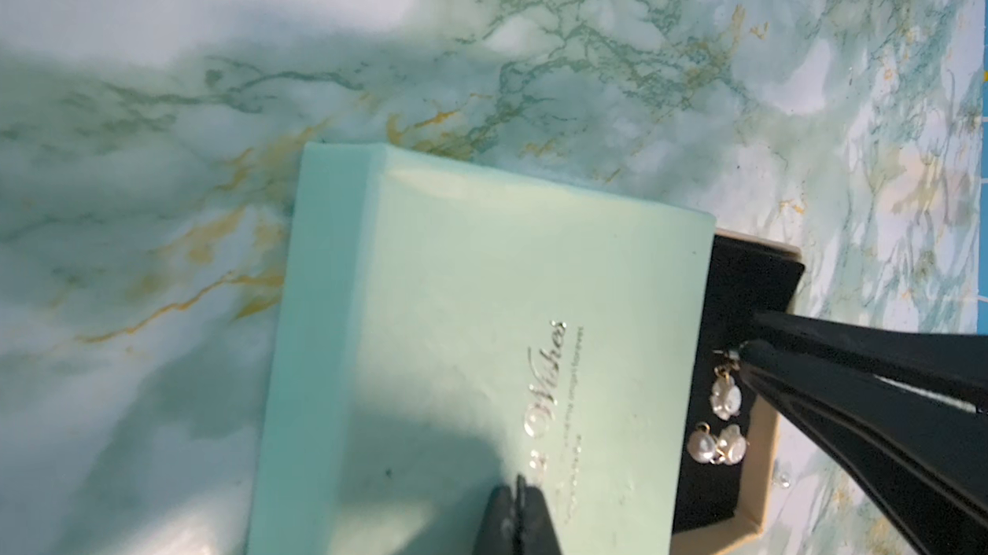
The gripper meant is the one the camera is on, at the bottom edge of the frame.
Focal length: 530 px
my fingertips and the mint jewelry box at pixel (462, 343): how far apart? I estimate 32 mm.
